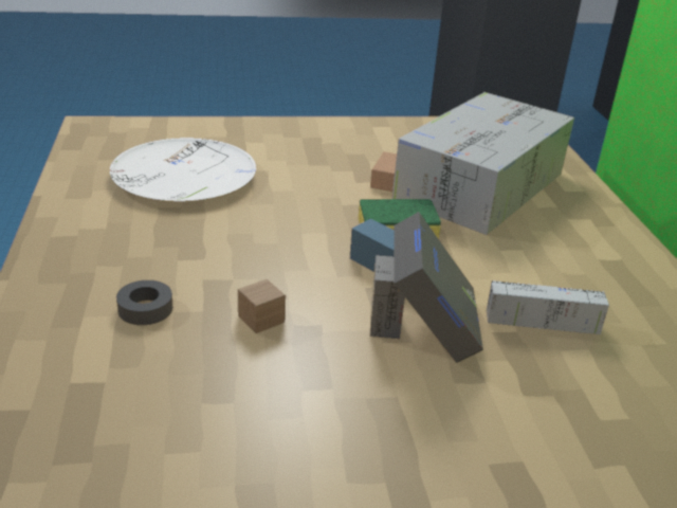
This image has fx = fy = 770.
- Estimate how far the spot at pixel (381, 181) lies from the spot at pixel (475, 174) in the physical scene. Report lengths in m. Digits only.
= 0.165
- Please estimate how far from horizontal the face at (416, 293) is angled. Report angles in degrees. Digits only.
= 90
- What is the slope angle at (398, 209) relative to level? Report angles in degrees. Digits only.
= 0
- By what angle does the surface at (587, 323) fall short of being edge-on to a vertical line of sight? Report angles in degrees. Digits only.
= 0
